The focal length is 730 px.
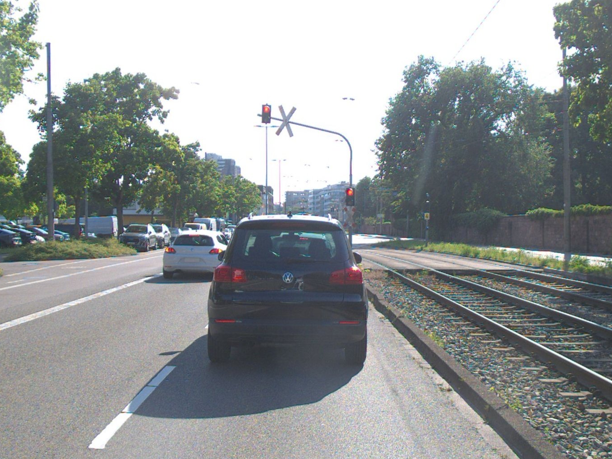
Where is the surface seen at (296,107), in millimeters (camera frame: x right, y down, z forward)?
(-393, -4926, 30643)

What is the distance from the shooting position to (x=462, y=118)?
7038 cm

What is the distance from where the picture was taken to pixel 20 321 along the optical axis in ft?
37.9

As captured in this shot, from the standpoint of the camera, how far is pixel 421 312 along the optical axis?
44.7ft

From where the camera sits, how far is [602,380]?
7.09 m

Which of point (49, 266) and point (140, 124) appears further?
point (140, 124)

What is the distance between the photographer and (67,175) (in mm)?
39955

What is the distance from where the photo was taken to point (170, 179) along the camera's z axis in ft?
210

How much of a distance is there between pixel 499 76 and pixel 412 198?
14740mm

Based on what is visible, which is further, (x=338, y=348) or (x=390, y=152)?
(x=390, y=152)

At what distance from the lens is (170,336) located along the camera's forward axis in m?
10.3

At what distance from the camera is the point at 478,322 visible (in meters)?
12.1

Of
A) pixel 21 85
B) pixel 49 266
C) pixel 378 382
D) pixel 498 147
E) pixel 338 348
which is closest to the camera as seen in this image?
pixel 378 382

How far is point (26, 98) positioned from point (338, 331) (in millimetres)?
22771

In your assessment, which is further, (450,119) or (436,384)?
(450,119)

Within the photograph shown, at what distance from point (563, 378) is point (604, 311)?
678 cm

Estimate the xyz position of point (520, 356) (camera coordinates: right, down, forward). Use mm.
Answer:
(2692, 1521, 9070)

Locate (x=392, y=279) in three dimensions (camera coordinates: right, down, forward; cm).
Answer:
(273, 151, 2278)

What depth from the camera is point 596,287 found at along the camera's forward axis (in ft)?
60.7

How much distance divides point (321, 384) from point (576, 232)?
110ft

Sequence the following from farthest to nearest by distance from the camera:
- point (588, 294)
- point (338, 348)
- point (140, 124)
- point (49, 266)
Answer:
point (140, 124) → point (49, 266) → point (588, 294) → point (338, 348)

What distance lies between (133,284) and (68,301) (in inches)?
171

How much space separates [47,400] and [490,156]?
6381 cm
